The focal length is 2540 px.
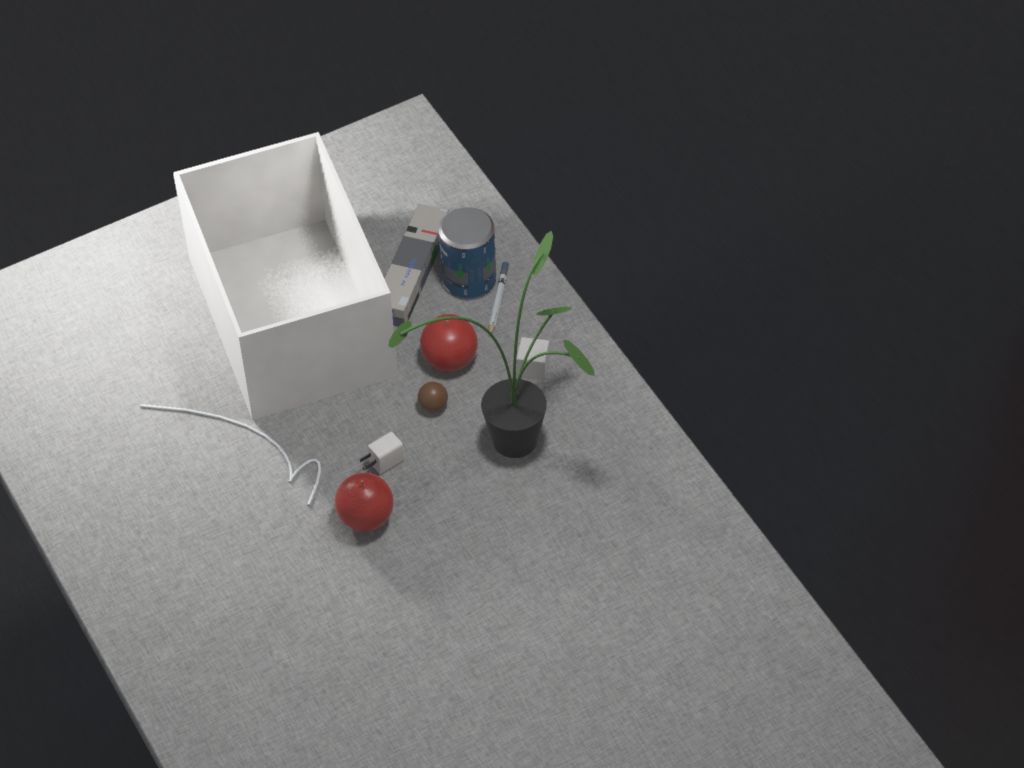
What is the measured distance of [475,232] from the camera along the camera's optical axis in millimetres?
3355

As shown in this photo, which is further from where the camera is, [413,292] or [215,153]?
[215,153]

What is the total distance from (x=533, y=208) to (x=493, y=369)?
117.9 centimetres

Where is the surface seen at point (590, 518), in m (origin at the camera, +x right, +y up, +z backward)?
(0.099, -0.169, -3.202)

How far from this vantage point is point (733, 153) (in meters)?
4.566

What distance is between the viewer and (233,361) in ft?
10.900

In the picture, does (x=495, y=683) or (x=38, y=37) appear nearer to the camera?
(x=495, y=683)

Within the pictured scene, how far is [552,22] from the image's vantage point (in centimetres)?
478.3

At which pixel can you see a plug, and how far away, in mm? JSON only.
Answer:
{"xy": [384, 453], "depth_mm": 3225}

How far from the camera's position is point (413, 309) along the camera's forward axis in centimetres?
341.8

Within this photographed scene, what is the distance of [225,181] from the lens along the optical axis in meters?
3.390

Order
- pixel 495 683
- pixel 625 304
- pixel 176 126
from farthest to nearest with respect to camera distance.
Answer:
1. pixel 176 126
2. pixel 625 304
3. pixel 495 683

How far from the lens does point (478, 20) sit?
4.790 m

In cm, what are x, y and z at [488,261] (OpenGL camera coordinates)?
(-3.1, 16.3, -338.3)

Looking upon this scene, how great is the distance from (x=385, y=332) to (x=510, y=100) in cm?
146.8

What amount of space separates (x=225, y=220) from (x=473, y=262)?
0.352 meters

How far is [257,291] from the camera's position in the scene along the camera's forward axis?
344.1cm

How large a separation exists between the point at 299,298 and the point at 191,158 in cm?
122.5
